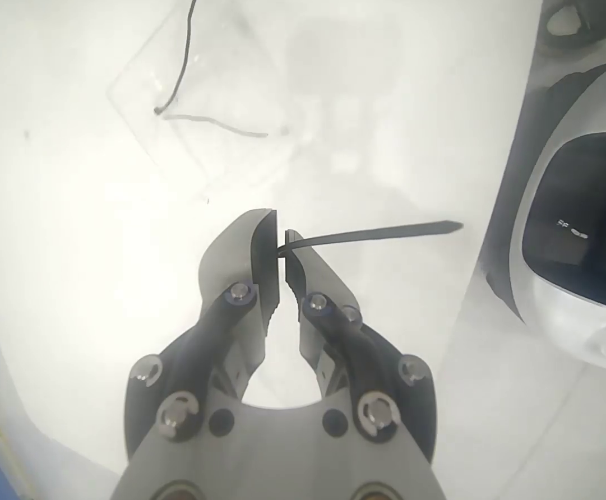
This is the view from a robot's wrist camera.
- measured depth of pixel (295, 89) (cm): 17
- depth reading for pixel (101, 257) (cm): 26
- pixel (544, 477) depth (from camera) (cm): 98
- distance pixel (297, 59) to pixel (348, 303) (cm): 16
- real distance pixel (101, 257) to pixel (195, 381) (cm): 27
